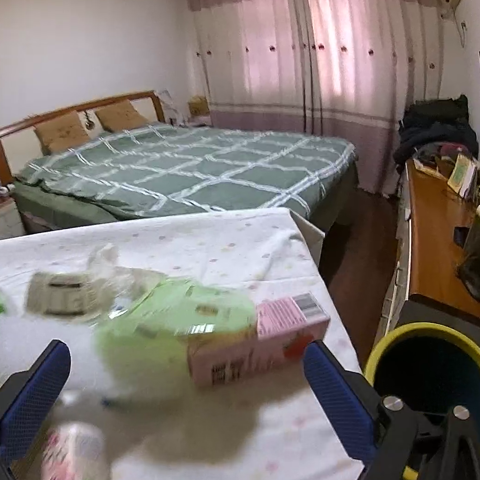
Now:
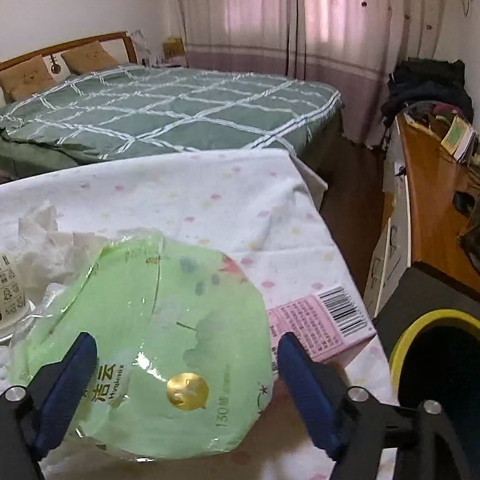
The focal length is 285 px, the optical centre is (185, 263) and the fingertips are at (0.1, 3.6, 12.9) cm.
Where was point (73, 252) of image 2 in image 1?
[133, 281]
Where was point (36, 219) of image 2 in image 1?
[103, 255]
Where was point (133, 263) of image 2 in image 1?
[176, 289]
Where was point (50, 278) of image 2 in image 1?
[116, 297]
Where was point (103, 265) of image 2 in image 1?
[157, 290]
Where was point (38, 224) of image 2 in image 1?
[104, 259]
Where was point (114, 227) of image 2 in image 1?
[158, 265]
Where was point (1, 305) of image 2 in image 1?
[85, 304]
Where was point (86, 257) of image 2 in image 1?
[143, 281]
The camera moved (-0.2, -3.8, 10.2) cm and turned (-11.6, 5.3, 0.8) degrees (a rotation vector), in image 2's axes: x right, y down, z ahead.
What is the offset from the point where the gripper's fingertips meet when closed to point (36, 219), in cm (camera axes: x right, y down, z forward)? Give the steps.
Same point in image 1: (103, 255)
Lens distortion: too large to triangulate
Depth by eye ≈ 23.6 cm
Right of the camera ≈ -13.8 cm
Down from the camera ≈ -4.2 cm
Offset = (right, down, depth) - fingertips = (-13.8, -4.2, 23.6) - (0.1, 3.6, 12.9) = (-13.9, -7.8, 10.7) cm
Between the fingers? no
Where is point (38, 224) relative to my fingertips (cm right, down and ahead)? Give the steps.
Same point in image 1: (104, 259)
Lens distortion: too large to triangulate
Depth by eye ≈ 23.2 cm
Right of the camera ≈ -13.4 cm
Down from the camera ≈ -3.6 cm
Offset = (right, down, depth) - fingertips = (-13.4, -3.6, 23.2) - (0.1, 3.6, 12.9) = (-13.5, -7.2, 10.3) cm
Between the fingers? no
